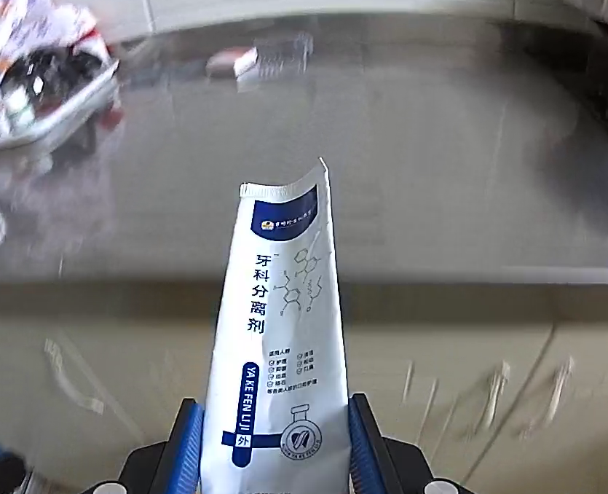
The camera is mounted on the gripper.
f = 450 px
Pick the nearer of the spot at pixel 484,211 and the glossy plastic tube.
The glossy plastic tube
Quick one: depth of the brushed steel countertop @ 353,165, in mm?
350 millimetres
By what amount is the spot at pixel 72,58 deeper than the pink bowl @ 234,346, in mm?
Not visible
